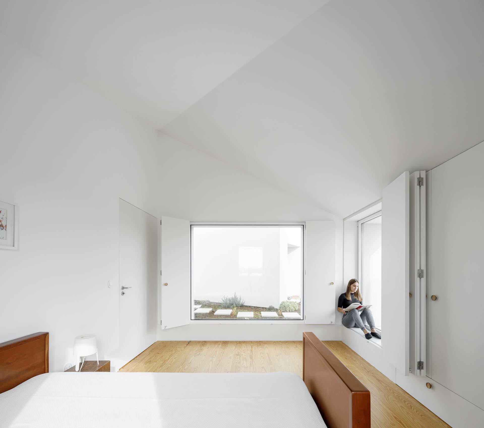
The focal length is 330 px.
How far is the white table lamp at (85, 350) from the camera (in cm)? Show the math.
Edge pixels: (80, 335), (80, 370)
Actual span ~ 29.3 cm
Apparent span = 370 - 335 = 35 px
Depth = focal length * actual span / apparent span = 330 * 29.3 / 35 = 276.3 cm
